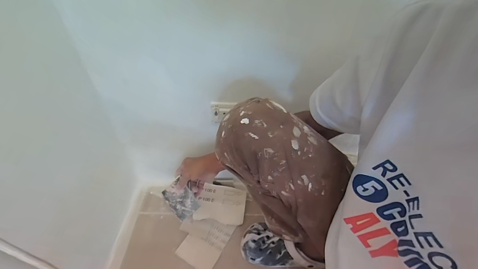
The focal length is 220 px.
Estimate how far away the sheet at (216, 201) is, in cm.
66.6
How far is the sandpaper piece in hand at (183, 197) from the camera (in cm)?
58.9
